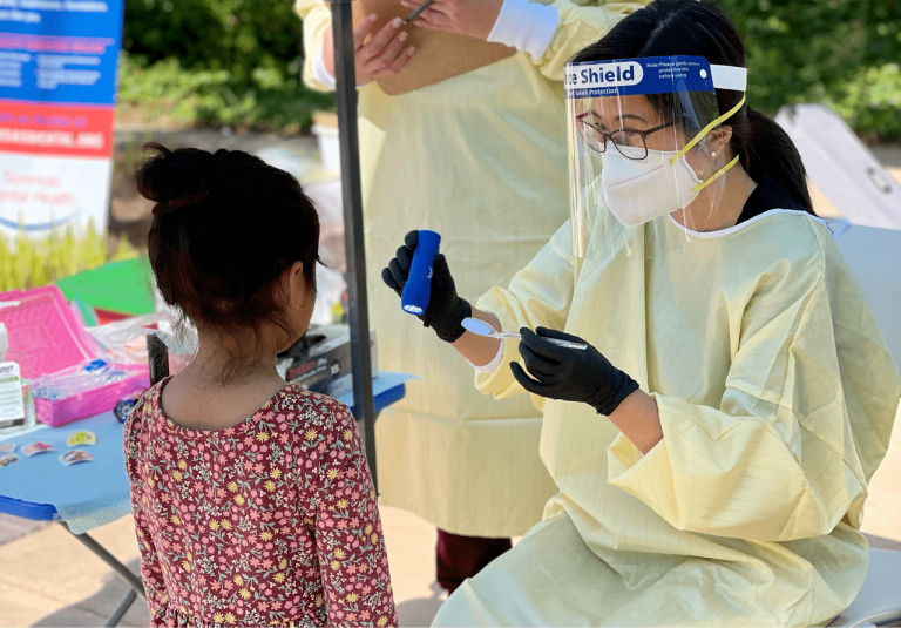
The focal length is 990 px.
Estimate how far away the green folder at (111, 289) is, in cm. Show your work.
Endpoints: (64, 294), (153, 275)
Actual size: about 25.7 cm
Apparent size = sqrt((153 - 64)^2 + (294 - 275)^2) = 91 px
Depth = focal length * actual size / apparent size = 990 * 25.7 / 91 = 279.6 cm
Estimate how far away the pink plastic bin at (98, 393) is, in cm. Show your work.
Endpoints: (34, 405), (148, 371)
Actual size: about 22.5 cm
Apparent size = sqrt((148 - 34)^2 + (405 - 371)^2) = 119 px
Depth = focal length * actual size / apparent size = 990 * 22.5 / 119 = 187.2 cm
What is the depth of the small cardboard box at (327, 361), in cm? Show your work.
Endpoints: (277, 361), (376, 361)
Actual size: about 19.0 cm
Apparent size = 376 - 277 = 99 px
Depth = focal length * actual size / apparent size = 990 * 19.0 / 99 = 190.0 cm
